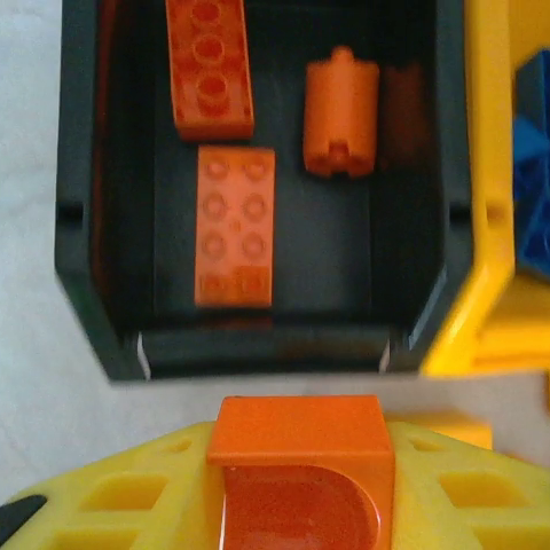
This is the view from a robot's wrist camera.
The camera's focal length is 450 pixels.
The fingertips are 11 centimeters off the table.
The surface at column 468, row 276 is 7 centimeters above the table.
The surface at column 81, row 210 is 8 centimeters above the table.
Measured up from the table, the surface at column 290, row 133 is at 0 centimeters.
